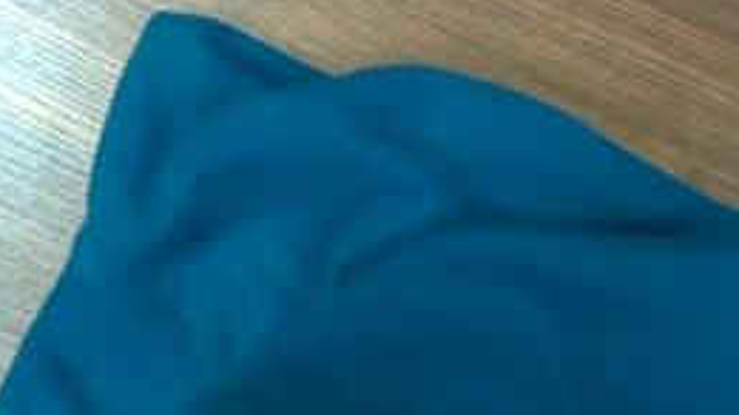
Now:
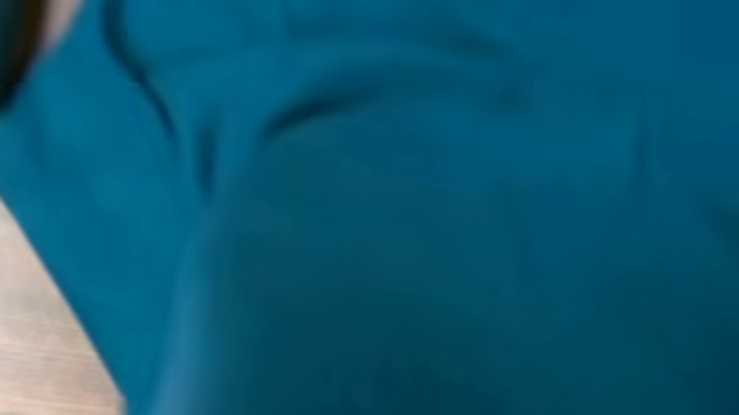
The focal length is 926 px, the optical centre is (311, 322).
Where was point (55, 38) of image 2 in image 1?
out of view
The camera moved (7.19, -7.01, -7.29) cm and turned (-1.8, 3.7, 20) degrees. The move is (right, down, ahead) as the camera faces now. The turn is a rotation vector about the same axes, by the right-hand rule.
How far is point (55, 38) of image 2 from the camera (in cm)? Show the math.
Match in image 1: out of view, so can't triangulate
Depth by eye: about 39.6 cm
